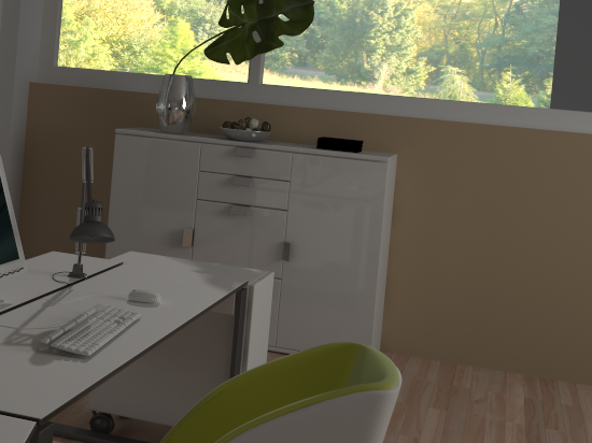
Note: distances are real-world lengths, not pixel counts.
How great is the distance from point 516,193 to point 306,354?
3007 mm

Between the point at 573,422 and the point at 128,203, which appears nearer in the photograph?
the point at 573,422

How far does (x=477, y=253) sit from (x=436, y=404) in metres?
0.97

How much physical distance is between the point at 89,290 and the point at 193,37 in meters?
2.75

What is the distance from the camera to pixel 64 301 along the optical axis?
2962 millimetres

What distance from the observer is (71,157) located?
5.69 m

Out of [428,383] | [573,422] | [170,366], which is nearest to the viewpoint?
[170,366]

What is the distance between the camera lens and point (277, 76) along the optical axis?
5.46m

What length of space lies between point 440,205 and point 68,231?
2.23 meters

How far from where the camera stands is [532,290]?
5194 millimetres

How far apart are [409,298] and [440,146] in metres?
0.85

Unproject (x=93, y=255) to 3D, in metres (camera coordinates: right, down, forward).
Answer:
(-1.23, 0.20, 5.73)

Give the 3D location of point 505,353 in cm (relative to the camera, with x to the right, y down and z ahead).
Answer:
(111, 69, 526)

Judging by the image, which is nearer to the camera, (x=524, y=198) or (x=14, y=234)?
(x=14, y=234)

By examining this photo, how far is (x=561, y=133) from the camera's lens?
16.6 ft

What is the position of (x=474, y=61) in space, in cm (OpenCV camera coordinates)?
(98, -88, 521)

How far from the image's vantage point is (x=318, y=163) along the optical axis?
16.3ft

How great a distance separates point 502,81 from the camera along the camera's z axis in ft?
17.0

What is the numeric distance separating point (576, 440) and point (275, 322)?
5.20 ft

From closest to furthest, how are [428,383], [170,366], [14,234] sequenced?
[14,234] → [170,366] → [428,383]

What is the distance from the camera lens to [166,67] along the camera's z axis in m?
5.60

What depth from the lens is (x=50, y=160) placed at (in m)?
5.72
